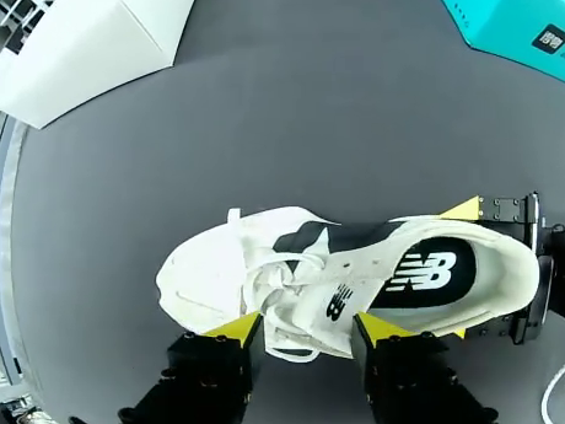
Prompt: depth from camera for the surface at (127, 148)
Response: Relative to the camera, the surface at (127, 148) sits at a depth of 0.281 m.

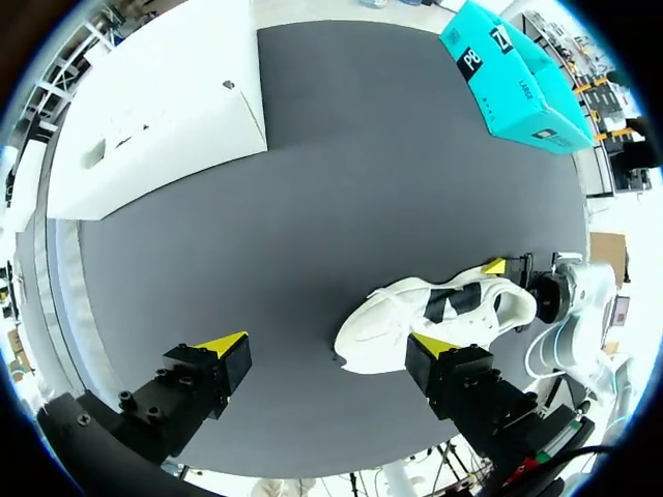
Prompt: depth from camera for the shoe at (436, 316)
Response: Relative to the camera, the shoe at (436, 316) sits at a depth of 0.228 m.

